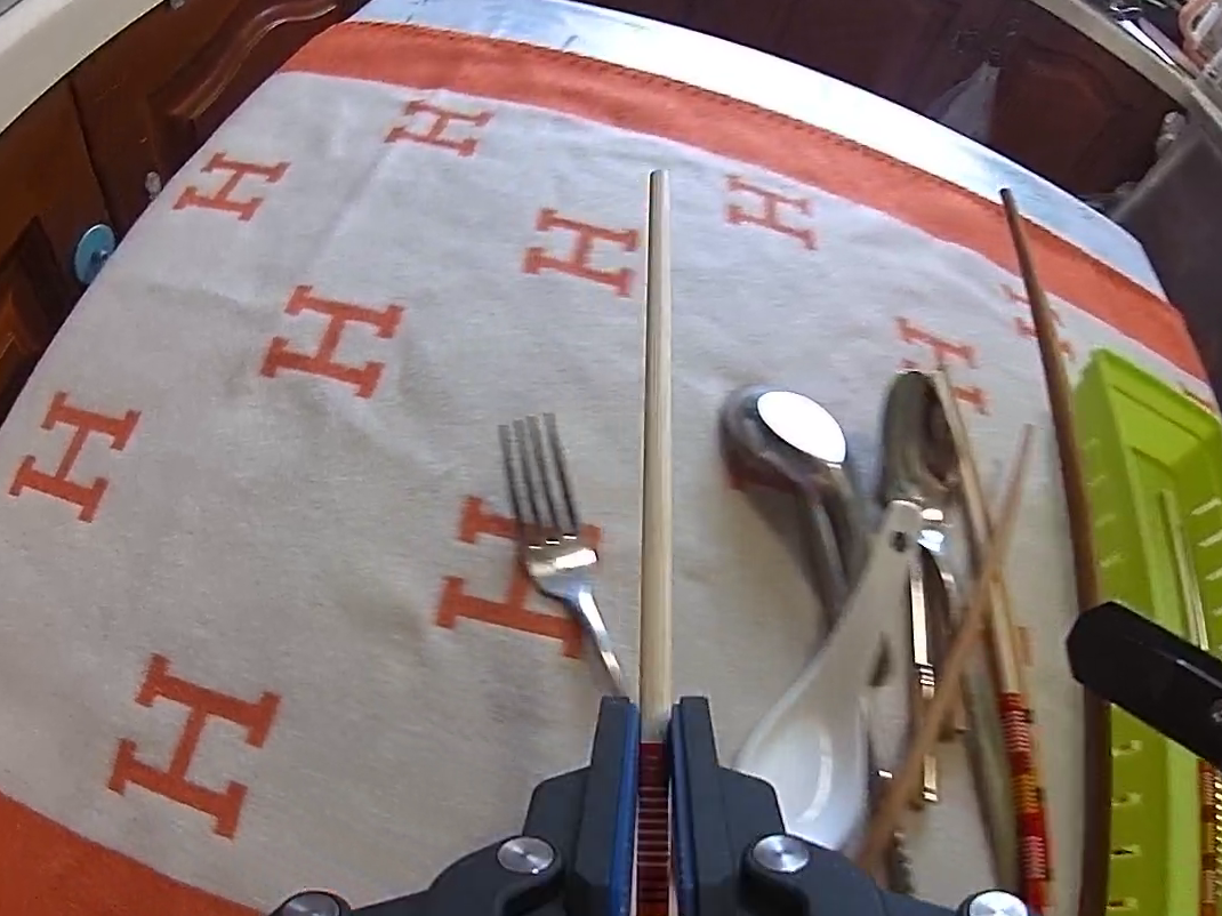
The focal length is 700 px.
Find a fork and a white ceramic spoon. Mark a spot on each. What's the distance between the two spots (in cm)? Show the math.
Fork: pixel (545, 512), depth: about 22.4 cm
White ceramic spoon: pixel (804, 748), depth: about 20.6 cm
Difference across the image: about 10.9 cm
Depth difference = 22.4 - 20.6 = 1.8 cm
Straight-line distance = sqrt(difference across the image^2 + depth difference^2) = sqrt(10.9^2 + 1.8^2) = 11.0 cm
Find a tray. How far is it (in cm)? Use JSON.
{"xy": [1179, 547], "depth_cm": 30.5}
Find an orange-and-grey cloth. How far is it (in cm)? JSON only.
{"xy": [233, 645], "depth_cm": 17.9}
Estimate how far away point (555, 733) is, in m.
0.195
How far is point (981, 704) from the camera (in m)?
0.230
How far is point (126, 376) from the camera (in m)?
0.204
